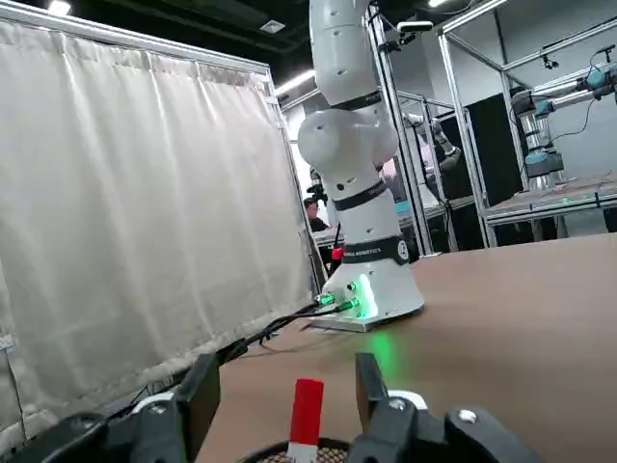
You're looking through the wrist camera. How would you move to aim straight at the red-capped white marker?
right: 1 centimeter, down: 4 centimeters
